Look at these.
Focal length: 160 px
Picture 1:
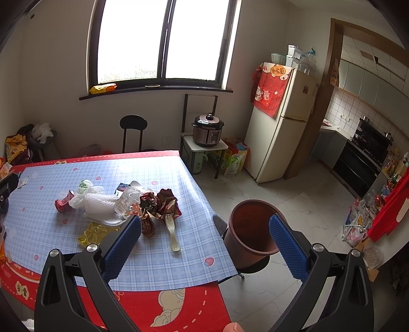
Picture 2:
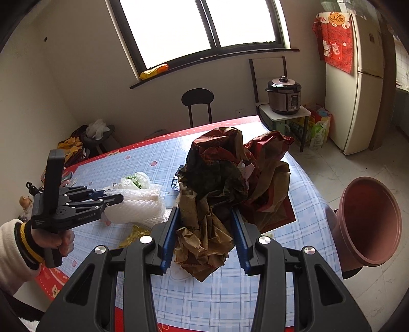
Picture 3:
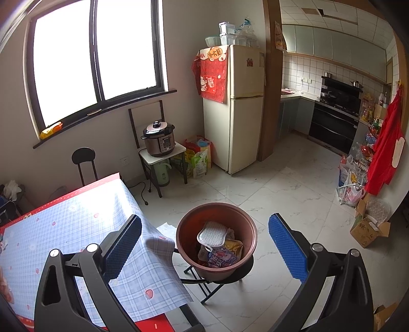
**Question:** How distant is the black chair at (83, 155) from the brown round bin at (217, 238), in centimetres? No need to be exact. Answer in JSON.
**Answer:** {"estimate_cm": 110}

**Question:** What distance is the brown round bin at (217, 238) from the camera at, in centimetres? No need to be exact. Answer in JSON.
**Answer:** {"estimate_cm": 49}

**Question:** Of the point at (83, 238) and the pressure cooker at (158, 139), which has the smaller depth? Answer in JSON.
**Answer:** {"estimate": "point at (83, 238)"}

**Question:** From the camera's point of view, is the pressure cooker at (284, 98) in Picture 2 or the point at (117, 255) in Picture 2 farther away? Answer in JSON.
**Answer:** {"estimate": "pressure cooker at (284, 98) in Picture 2"}

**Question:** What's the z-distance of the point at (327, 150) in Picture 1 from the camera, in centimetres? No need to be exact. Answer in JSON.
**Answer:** {"estimate_cm": 242}

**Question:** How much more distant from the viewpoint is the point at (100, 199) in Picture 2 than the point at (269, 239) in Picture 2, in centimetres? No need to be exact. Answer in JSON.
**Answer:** {"estimate_cm": 15}

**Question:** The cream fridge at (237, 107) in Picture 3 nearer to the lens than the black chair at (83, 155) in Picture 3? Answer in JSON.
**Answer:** {"estimate": false}

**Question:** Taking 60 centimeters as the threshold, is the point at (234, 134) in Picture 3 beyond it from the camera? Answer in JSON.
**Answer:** {"estimate": true}

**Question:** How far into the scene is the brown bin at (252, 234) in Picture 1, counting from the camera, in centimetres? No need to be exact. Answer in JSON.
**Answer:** {"estimate_cm": 72}

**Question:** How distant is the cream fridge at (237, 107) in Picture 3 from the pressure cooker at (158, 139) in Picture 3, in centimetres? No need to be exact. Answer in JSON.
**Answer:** {"estimate_cm": 76}

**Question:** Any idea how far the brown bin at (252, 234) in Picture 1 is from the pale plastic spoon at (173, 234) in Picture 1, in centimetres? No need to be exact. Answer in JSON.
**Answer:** {"estimate_cm": 47}

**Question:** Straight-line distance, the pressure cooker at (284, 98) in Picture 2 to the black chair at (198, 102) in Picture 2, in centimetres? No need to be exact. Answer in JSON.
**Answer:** {"estimate_cm": 63}

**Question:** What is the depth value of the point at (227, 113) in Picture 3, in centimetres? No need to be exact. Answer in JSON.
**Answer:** {"estimate_cm": 141}

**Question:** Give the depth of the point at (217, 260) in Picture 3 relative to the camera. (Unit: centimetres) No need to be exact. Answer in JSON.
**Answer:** {"estimate_cm": 47}

